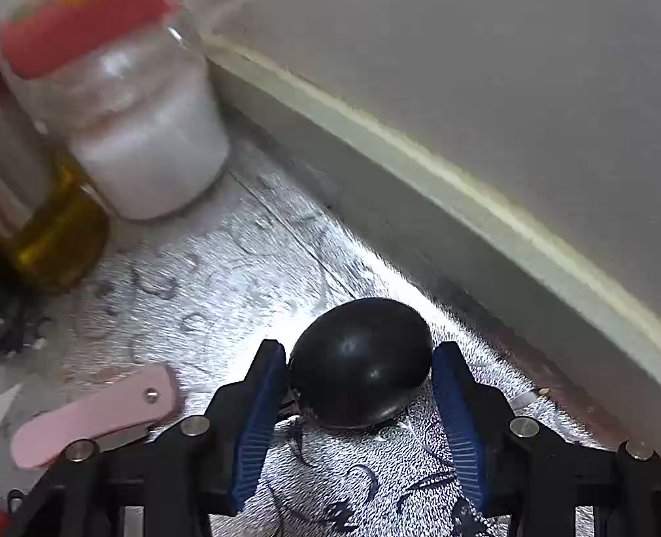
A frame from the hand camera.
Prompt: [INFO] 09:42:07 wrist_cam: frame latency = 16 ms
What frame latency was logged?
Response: 16 ms

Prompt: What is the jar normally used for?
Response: It is used for storing food or ingredients.

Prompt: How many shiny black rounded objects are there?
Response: There is one shiny black rounded object.

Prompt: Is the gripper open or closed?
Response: Open

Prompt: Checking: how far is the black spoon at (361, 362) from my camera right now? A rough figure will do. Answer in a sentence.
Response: It's roughly 12 centimetres from the lens.

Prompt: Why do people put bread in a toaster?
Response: They do it to make the bread warm, brown and crisp.

